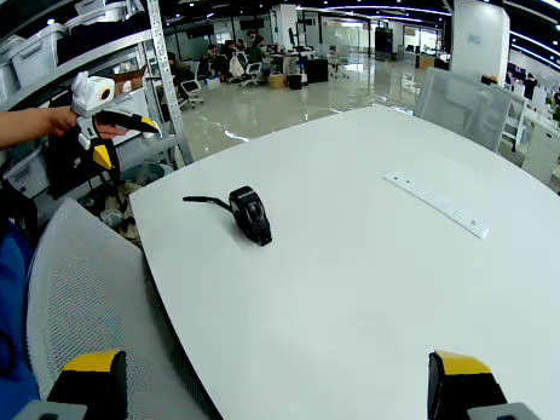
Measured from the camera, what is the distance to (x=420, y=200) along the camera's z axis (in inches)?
21.17

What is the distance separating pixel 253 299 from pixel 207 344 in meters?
0.101

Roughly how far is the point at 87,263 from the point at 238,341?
0.258 metres

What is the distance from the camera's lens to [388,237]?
1.498ft

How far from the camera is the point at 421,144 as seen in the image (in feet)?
2.536

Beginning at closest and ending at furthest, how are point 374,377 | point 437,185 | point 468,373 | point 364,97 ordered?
1. point 468,373
2. point 374,377
3. point 437,185
4. point 364,97

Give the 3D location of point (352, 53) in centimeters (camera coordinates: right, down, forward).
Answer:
(189.0, -407.6, 559.3)

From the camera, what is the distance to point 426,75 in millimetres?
983

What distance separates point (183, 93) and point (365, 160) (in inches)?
183.44

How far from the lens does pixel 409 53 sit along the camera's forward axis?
5.253 m

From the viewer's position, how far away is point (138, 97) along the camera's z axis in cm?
113.9

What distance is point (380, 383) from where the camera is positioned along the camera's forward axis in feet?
0.848

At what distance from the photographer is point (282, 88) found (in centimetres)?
456.0

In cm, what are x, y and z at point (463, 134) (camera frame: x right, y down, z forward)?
(82.7, -36.0, 90.9)

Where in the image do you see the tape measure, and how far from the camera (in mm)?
(250, 212), 450 mm

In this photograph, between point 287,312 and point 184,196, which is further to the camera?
point 184,196

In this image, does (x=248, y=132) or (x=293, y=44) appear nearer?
(x=248, y=132)

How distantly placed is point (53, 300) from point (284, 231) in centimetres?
40.5

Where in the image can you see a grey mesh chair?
(116, 326)
